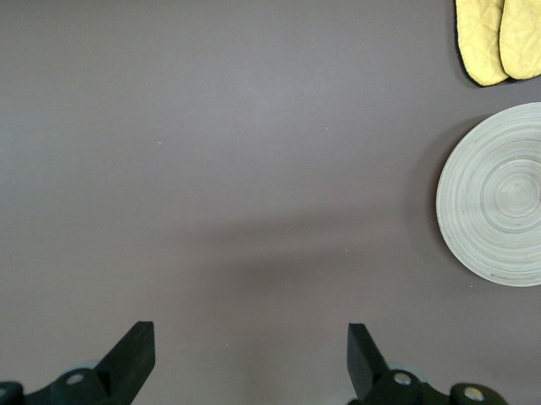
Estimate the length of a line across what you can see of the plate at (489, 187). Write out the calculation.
Physical size ~ 26.5 cm
Edge pixels: (488, 118), (488, 279)
Size in the image = 279 - 118 = 161 px
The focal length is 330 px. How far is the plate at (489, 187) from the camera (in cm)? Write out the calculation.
Depth = focal length * physical size / size in the image = 330 * 26.5 / 161 = 54.3 cm
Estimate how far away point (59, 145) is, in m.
0.55
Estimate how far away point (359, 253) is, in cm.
57.1
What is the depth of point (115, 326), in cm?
60.0
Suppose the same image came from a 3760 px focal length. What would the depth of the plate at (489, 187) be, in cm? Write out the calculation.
Depth = focal length * physical size / size in the image = 3760 * 26.5 / 161 = 618.9 cm
